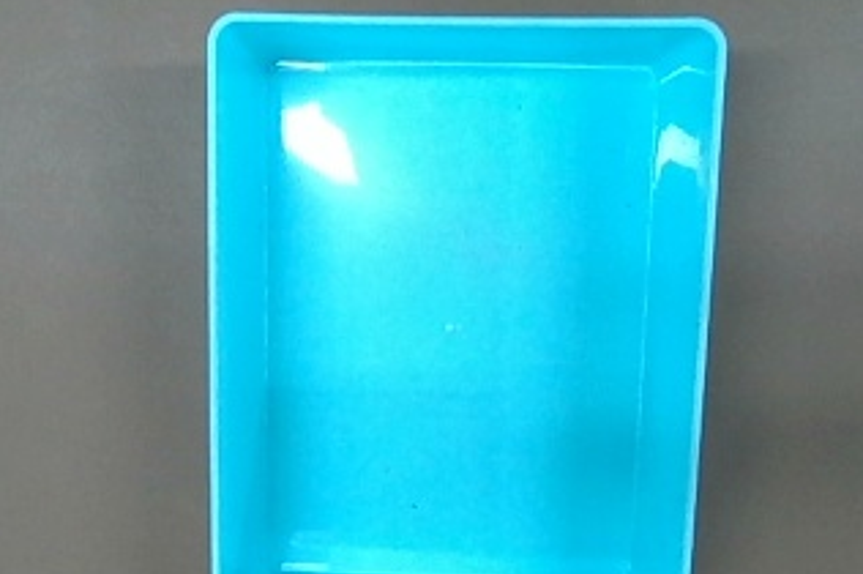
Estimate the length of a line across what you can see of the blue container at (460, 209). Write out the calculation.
Actual span ≈ 24.5 cm
Edge pixels: (210, 339), (701, 346)
Span in the image = √((701 - 210)² + (346 - 339)²) = 491 px
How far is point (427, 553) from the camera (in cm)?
63.9
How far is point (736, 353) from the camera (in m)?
0.612
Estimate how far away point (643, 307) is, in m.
0.610
